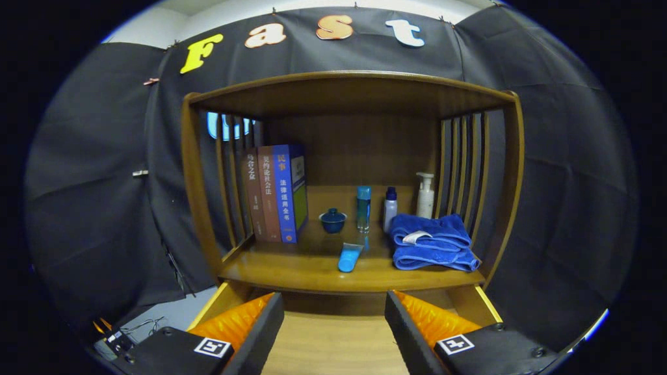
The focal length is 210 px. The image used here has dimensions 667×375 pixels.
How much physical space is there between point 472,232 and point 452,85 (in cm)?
33.6

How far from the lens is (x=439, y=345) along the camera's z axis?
54 millimetres

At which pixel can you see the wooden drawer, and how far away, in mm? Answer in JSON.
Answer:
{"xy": [335, 351], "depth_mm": 271}

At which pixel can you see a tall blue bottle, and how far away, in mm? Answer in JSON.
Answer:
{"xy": [364, 207], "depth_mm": 558}

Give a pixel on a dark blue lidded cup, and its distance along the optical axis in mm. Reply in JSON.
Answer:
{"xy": [333, 220], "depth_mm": 549}

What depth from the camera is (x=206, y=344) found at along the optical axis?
0.166 ft

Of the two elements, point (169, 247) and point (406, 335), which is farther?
point (169, 247)

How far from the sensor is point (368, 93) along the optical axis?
0.35 meters

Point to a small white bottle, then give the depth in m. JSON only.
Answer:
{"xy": [390, 207], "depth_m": 0.540}

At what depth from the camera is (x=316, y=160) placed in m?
0.65

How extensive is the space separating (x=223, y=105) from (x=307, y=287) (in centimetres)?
42.1

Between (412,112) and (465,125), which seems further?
(412,112)

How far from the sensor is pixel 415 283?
1.045 ft

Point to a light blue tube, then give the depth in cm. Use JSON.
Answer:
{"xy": [350, 257], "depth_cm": 38.4}

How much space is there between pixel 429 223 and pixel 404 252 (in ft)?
0.44

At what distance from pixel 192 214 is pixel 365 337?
41.7 centimetres

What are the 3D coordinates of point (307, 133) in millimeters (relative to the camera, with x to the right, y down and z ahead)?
(-80, -191, 631)

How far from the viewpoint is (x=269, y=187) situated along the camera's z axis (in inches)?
19.27

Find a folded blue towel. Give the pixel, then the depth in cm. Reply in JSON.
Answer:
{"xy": [432, 242], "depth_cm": 36.4}

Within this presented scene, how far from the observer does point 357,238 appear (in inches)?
20.76

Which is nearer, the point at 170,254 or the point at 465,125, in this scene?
the point at 465,125

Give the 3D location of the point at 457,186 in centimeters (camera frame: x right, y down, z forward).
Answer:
(31.4, -1.0, 47.7)

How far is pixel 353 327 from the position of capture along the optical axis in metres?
0.33
